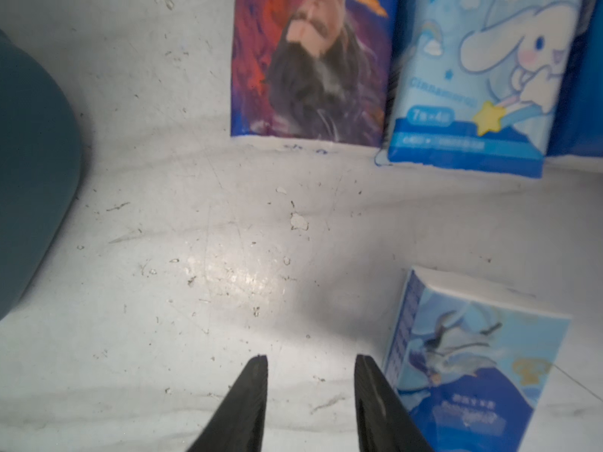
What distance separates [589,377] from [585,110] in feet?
0.380

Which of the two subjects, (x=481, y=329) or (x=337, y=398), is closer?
(x=481, y=329)

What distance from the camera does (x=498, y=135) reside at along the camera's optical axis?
3.01 inches

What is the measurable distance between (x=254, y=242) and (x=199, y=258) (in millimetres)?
29

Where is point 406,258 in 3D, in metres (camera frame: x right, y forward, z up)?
(0.048, 0.114, -0.014)

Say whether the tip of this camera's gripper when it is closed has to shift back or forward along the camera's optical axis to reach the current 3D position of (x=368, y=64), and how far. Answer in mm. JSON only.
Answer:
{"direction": "back", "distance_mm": 19}

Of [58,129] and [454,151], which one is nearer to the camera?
[454,151]

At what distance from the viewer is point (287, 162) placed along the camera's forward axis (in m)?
0.114

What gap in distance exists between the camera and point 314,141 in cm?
8.2

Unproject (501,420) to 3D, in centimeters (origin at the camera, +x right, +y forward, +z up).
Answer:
(7.4, 8.9, -6.6)

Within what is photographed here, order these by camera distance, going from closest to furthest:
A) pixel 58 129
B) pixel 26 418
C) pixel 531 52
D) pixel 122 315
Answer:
pixel 531 52, pixel 58 129, pixel 122 315, pixel 26 418

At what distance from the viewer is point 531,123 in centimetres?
7.5

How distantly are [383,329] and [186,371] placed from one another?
0.106 metres

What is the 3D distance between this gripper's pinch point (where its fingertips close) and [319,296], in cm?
3.4

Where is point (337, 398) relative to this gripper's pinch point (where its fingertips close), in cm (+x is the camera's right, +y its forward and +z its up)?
(1.4, 3.5, -3.2)

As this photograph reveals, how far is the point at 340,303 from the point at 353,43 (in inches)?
3.83

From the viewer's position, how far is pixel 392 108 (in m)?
0.081

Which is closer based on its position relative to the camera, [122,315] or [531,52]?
[531,52]

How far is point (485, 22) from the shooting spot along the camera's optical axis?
0.230ft

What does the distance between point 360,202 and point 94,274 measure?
14.1 cm

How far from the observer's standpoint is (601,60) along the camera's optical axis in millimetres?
69

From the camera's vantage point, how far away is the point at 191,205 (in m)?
0.124

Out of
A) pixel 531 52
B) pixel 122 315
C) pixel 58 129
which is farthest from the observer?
pixel 122 315

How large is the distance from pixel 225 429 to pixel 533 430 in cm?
15.1

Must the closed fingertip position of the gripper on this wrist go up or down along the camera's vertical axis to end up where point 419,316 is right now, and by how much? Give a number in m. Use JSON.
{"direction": "up", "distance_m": 0.021}

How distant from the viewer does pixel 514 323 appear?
84mm

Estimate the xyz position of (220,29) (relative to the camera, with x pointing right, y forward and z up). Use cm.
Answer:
(-3.4, 11.0, 7.8)
